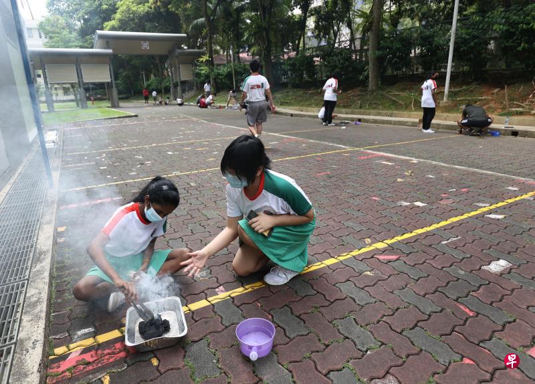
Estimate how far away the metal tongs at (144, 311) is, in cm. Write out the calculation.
Endpoints: (132, 302), (152, 320)
True size ≈ 16.9 cm
Apparent size = √((152 - 132)² + (320 - 302)²) = 27 px
Focal length ≈ 360 px
Distance = focal length · true size / apparent size = 360 · 16.9 / 27 = 225.3 cm
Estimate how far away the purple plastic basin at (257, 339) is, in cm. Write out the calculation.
Endpoints: (254, 317), (254, 361)
True size ≈ 27.7 cm
Apparent size = 361 - 317 = 44 px
Distance = focal length · true size / apparent size = 360 · 27.7 / 44 = 226.6 cm
